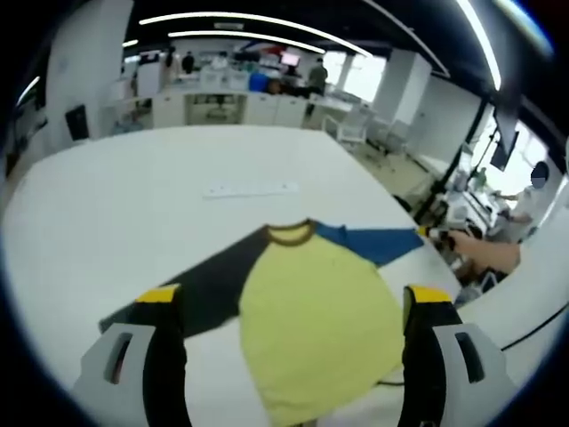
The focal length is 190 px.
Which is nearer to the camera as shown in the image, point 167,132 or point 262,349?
point 262,349

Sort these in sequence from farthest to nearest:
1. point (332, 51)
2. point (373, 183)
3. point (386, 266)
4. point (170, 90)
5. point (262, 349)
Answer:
1. point (332, 51)
2. point (170, 90)
3. point (373, 183)
4. point (386, 266)
5. point (262, 349)

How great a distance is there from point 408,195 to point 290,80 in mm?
3254

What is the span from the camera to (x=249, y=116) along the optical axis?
6.863 feet

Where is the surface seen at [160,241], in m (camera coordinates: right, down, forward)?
(-0.302, 0.076, 0.351)

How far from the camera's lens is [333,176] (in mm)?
745

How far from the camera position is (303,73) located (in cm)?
543.3

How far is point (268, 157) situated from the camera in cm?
73.9

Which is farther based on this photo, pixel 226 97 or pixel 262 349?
pixel 226 97

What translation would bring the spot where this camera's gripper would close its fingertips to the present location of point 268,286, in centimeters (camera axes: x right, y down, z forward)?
(-4.4, 10.3, 22.6)

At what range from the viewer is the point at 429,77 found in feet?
9.880

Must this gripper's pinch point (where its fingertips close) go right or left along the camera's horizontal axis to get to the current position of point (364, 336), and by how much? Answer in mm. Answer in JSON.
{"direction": "right", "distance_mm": 148}

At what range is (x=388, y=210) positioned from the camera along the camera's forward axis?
66.3cm

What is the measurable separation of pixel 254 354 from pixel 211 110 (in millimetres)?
4109

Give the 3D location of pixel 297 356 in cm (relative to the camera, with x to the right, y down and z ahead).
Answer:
(0.8, 25.6, 25.4)

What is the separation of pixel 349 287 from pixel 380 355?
0.584 ft

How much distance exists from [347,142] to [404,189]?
1.319 meters

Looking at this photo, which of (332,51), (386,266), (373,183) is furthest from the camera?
(332,51)

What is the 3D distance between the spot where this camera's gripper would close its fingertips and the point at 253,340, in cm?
23.3

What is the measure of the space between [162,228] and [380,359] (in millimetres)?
571

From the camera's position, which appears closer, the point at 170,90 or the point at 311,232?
the point at 311,232

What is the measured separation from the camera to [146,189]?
450mm

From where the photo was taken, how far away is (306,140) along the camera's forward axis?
97.6cm

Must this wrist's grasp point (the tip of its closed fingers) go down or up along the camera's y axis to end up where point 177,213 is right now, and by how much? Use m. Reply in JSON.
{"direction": "up", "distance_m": 0.038}

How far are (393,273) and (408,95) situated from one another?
426.6 cm

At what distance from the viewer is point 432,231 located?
485 millimetres

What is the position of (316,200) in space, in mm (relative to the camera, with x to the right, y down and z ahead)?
(77, -24, 597)
